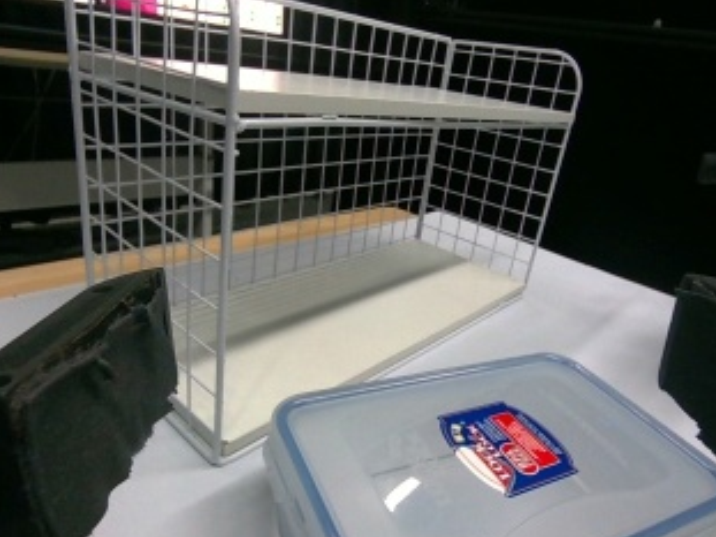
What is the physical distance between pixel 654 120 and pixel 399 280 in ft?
2.174

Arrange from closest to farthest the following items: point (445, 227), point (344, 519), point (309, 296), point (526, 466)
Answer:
point (344, 519) → point (526, 466) → point (309, 296) → point (445, 227)

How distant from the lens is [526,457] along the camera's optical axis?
0.215m

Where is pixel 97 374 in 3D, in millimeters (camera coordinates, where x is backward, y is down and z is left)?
(-66, 14, 34)

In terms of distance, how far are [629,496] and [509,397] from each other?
0.069 meters

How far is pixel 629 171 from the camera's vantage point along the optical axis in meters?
0.911

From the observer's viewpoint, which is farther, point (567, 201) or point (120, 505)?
point (567, 201)

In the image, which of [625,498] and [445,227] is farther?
[445,227]

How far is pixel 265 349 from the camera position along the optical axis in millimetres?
366

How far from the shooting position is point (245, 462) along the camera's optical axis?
284 mm

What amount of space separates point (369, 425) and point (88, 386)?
0.572 feet

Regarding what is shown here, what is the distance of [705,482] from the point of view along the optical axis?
0.708ft

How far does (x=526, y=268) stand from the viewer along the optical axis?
2.048 feet

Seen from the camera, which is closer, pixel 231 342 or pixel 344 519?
pixel 344 519

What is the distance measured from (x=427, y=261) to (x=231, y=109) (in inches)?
15.75

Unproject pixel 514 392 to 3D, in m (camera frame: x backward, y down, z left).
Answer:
(-0.261, 0.066, -0.083)

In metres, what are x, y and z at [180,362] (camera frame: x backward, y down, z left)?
(-0.338, 0.063, 0.119)

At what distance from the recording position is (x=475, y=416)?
23.8 centimetres

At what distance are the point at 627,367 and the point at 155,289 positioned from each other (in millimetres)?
457

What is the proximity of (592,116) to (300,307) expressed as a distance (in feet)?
2.557

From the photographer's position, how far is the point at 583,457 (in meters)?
0.220

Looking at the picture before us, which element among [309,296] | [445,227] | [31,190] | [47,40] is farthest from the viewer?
[31,190]

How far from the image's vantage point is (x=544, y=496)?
0.196 m
